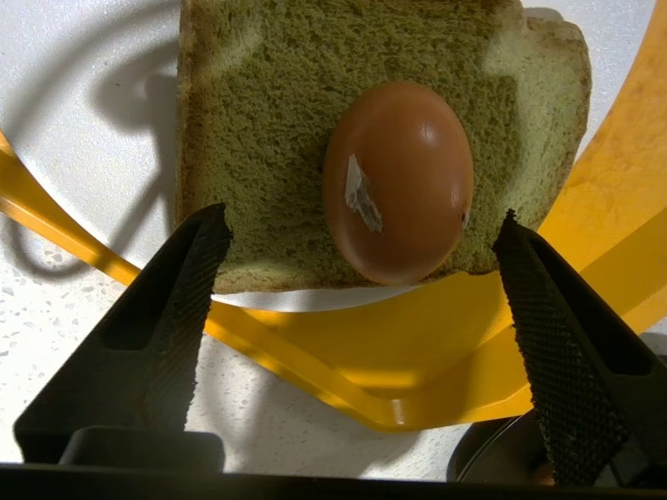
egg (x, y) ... x=397, y=182
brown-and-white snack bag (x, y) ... No brown-and-white snack bag in this image.
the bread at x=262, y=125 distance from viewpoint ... 128mm.
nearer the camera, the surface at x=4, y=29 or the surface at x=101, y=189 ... The surface at x=4, y=29.
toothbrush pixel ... Not in this picture.
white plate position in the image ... x=47, y=104
